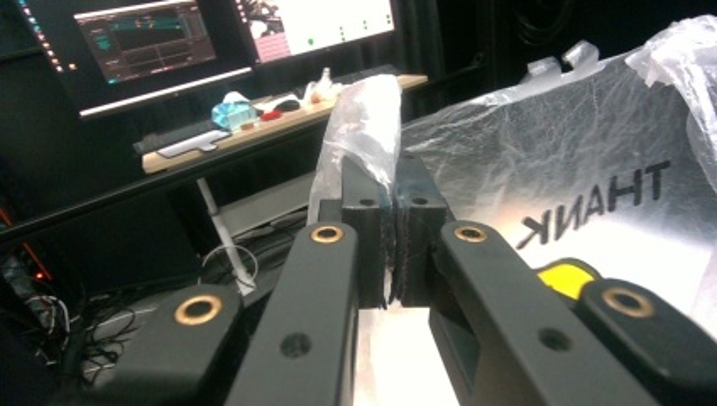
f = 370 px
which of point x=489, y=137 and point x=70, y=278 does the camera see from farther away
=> Point x=70, y=278
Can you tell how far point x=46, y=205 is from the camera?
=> 1.49 m
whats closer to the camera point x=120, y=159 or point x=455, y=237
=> Point x=455, y=237
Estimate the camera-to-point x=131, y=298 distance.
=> 1.62 m
